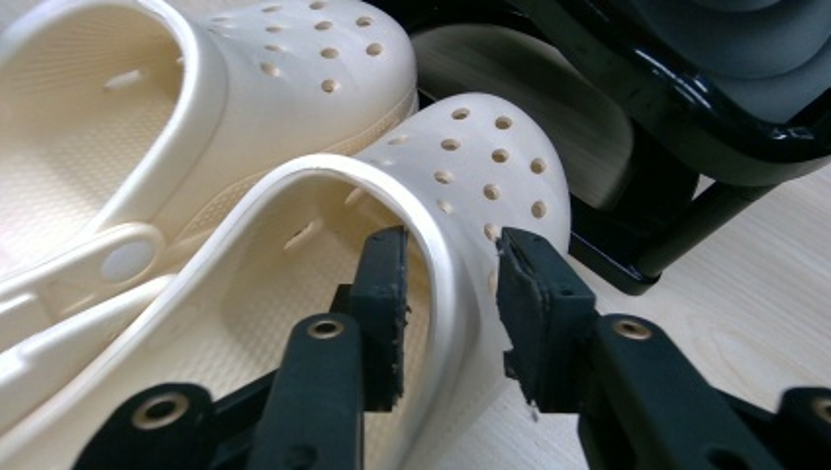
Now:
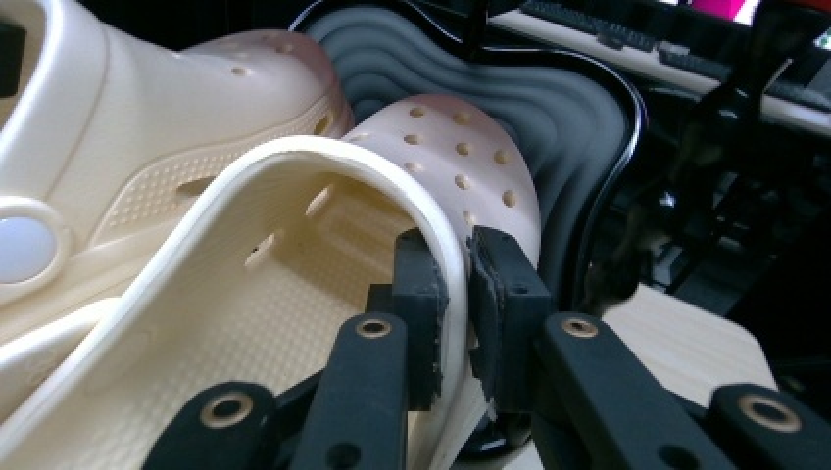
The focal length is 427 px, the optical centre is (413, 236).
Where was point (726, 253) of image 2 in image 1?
out of view
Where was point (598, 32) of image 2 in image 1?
out of view
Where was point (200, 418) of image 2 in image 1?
on the gripper
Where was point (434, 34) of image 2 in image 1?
out of view
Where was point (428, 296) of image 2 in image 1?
on the gripper
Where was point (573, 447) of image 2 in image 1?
on the gripper
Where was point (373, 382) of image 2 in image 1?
on the gripper
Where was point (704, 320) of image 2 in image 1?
out of view
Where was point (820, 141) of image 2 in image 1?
out of view
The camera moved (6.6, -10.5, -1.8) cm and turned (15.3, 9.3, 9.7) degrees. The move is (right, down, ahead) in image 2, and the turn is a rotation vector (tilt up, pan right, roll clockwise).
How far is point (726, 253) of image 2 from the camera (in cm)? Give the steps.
Match in image 1: out of view, so can't triangulate
Depth ≈ 177.4 cm
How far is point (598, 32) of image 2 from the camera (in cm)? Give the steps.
Match in image 1: out of view, so can't triangulate
Depth ≈ 128.9 cm
